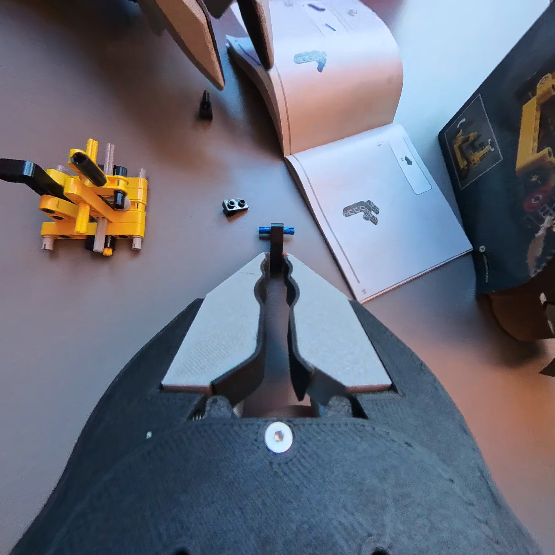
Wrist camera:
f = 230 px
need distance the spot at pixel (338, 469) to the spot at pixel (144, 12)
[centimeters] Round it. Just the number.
23
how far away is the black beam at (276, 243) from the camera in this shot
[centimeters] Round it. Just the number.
15
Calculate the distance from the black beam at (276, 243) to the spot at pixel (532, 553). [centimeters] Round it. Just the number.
14
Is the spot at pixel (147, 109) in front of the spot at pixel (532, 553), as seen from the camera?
No
